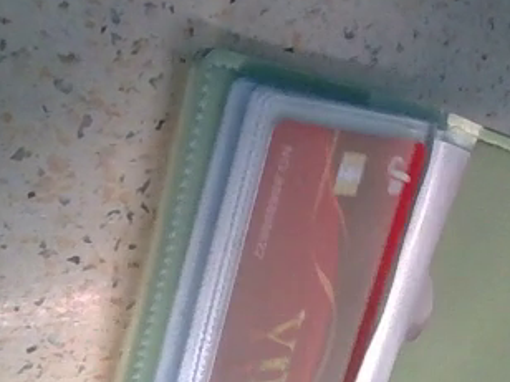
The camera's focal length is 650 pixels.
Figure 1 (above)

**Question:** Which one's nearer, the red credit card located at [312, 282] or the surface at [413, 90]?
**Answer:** The red credit card located at [312, 282], by the look of it.

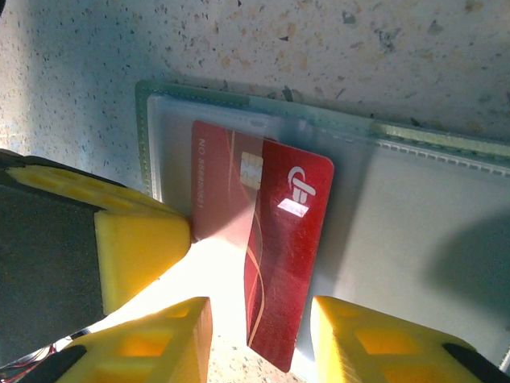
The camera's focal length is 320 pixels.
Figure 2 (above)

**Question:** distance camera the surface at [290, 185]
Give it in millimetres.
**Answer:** I'd say 94 mm.

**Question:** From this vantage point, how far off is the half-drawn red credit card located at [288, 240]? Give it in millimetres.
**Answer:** The depth is 100 mm.

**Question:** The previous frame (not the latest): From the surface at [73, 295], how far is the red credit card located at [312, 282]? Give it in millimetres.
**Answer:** roughly 56 mm

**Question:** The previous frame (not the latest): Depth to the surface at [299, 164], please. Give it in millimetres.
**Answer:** I'd say 151 mm.

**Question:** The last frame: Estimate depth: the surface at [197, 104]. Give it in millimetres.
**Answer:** About 111 mm.

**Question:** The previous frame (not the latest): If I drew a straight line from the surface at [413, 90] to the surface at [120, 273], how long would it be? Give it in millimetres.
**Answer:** 101 mm or so.

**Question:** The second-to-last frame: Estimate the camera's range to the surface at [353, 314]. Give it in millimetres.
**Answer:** 167 mm from the camera.

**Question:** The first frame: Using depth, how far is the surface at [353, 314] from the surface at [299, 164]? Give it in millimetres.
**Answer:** roughly 45 mm

